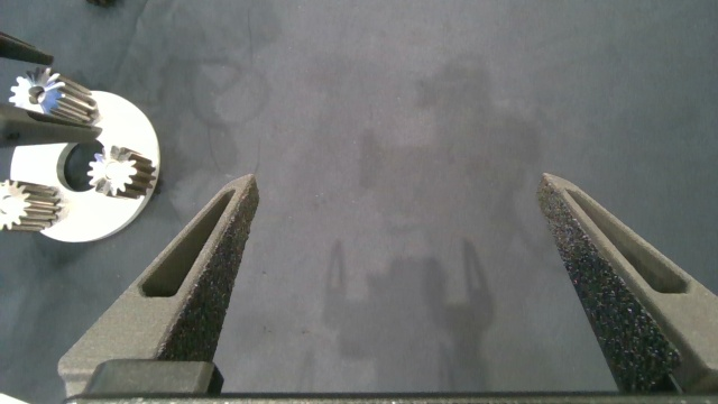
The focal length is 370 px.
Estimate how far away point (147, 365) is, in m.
0.063
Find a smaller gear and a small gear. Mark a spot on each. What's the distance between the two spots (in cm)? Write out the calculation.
Smaller gear: at (120, 173), depth ≈ 29.1 cm
Small gear: at (48, 93), depth ≈ 29.6 cm
Offset in the image plane ≈ 9.0 cm
Depth offset = 29.6 − 29.1 = 0.5 cm
Total distance = √(offset in the image plane² + depth offset²) = √(9.0² + 0.5²) = 9.0 cm
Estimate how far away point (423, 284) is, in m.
0.289
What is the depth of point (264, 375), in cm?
29.1
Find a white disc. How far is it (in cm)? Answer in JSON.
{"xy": [95, 214], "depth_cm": 31.6}
